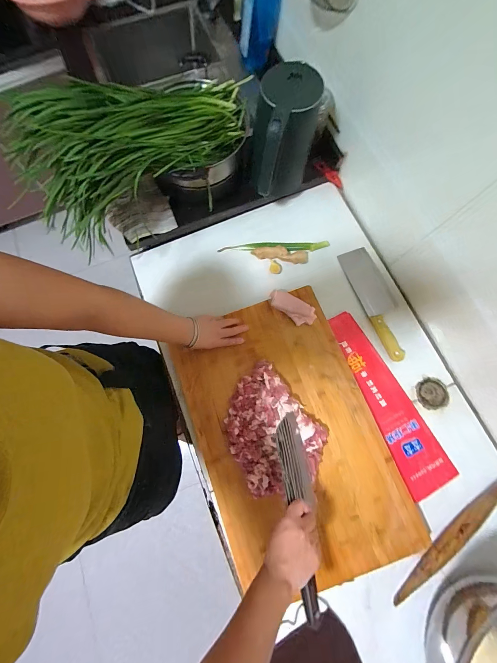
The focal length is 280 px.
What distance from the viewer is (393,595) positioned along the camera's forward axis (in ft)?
1.981

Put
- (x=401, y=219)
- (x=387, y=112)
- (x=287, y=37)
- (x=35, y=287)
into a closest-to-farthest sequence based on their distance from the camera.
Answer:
(x=35, y=287) < (x=287, y=37) < (x=387, y=112) < (x=401, y=219)

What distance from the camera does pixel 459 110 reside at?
0.787 meters

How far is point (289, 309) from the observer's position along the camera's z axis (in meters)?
0.660

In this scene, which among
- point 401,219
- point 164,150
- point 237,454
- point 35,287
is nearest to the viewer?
point 35,287

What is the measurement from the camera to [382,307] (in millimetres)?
710

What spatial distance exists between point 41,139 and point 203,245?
389 millimetres

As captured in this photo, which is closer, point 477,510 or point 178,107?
point 178,107

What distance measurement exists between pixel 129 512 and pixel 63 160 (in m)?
0.676

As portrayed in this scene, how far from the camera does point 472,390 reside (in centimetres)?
67.2

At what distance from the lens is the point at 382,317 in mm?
686

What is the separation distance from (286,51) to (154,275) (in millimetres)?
722

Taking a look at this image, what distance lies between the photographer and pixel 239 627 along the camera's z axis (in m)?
0.373

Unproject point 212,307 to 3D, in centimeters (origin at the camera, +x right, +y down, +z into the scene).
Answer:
(-11.0, -7.6, 81.0)

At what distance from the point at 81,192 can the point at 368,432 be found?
0.745m

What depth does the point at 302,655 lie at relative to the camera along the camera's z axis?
65.8cm

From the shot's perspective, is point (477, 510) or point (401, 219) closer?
point (477, 510)

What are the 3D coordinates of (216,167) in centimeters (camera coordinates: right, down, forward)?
(-7.4, -36.6, 58.6)

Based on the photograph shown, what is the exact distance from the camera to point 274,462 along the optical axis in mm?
587

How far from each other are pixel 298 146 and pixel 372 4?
0.321 metres

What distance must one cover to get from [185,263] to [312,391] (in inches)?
18.12

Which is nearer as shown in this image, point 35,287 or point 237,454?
point 35,287

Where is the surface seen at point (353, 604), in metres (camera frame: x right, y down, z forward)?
(0.200, 0.532, 0.609)
